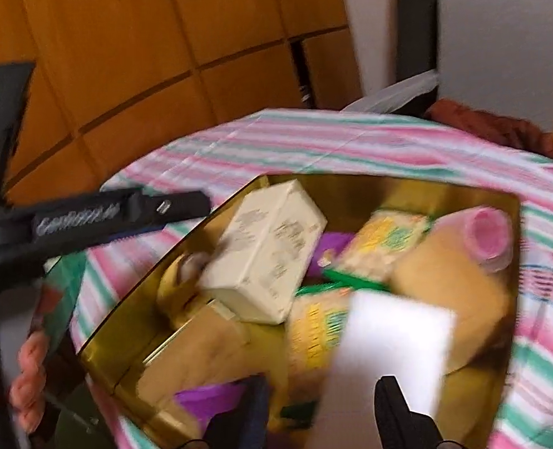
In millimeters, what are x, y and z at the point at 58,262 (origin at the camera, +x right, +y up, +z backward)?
(-409, -47, -544)

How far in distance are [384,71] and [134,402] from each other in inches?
58.66

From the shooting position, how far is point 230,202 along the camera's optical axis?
0.357m

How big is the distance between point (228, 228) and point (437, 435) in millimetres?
223

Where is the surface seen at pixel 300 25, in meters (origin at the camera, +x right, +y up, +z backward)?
(0.063, 0.761, -1.136)

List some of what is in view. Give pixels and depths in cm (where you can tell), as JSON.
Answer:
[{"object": "pink roll", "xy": [487, 234], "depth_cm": 19.2}, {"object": "white sponge block", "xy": [389, 350], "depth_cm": 15.2}, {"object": "gold tin", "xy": [506, 350]}, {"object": "cream box", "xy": [267, 250], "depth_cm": 23.6}, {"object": "purple cloth", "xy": [206, 398], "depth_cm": 16.7}]

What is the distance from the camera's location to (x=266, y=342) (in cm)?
24.5

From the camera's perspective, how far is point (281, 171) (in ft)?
1.670

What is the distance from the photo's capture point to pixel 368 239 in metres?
0.274

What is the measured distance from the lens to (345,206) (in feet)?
1.147

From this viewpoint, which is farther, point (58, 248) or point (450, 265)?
point (450, 265)

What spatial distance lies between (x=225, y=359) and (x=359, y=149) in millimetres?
386

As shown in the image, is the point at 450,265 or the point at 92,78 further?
the point at 92,78

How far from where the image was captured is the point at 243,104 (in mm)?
1090

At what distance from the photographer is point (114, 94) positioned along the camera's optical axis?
0.798 metres

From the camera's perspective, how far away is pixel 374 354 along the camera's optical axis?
153mm

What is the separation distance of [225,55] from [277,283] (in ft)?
3.160

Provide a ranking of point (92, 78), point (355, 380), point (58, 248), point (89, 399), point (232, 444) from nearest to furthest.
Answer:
point (232, 444), point (58, 248), point (355, 380), point (89, 399), point (92, 78)
